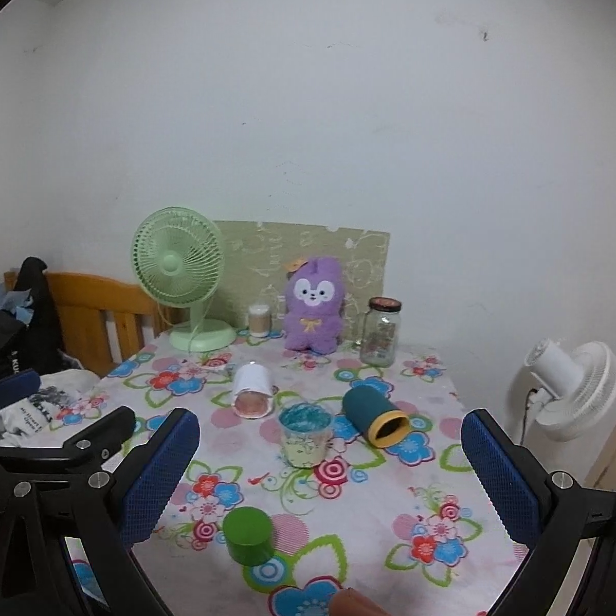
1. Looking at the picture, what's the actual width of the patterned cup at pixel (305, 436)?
Close to 5.8 cm.
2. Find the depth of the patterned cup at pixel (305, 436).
Looks like 36.7 cm.
